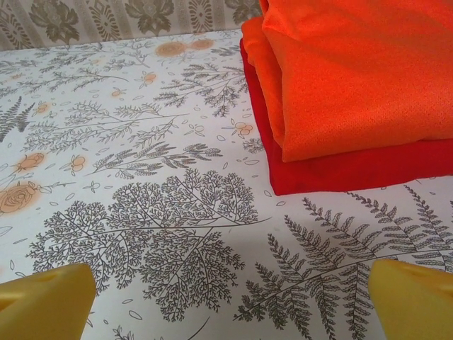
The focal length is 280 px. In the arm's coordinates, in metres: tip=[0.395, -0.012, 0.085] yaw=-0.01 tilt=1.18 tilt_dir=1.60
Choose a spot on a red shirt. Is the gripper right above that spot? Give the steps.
Red shirt: at (340, 170)
Spot straight below the gripper: (242, 326)
Error right in the picture ≈ 0.071 m
Error up in the picture ≈ 0.089 m
Picture right, in the arm's axes = (cos(yaw), sin(yaw)) = (cos(-0.01), sin(-0.01)) = (1.000, -0.010)
Picture up, in the arm's axes = (-sin(yaw), cos(yaw)) = (0.010, 1.000)
Move = error right × picture right + error up × picture up = 0.071 × (1.000, -0.010) + 0.089 × (0.010, 1.000) = (0.072, 0.088) m
Target = tip + move = (0.395, -0.012) + (0.072, 0.088) = (0.467, 0.076) m
Length of the move = √(0.072² + 0.088²) = 0.114 m
Lined up (within 0.02 m)? 0.114 ≥ 0.02, so no
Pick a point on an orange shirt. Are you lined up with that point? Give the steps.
Orange shirt: at (369, 78)
Spot straight below the gripper: (242, 326)
Error right in the picture ≈ 0.084 m
Error up in the picture ≈ 0.111 m
Picture right, in the arm's axes = (cos(yaw), sin(yaw)) = (cos(-0.01), sin(-0.01)) = (1.000, -0.010)
Picture up, in the arm's axes = (-sin(yaw), cos(yaw)) = (0.010, 1.000)
Move = error right × picture right + error up × picture up = 0.084 × (1.000, -0.010) + 0.111 × (0.010, 1.000) = (0.085, 0.110) m
Target = tip + move = (0.395, -0.012) + (0.085, 0.110) = (0.480, 0.098) m
Length of the move = √(0.085² + 0.110²) = 0.139 m
Lined up (within 0.02 m)? 0.139 ≥ 0.02, so no
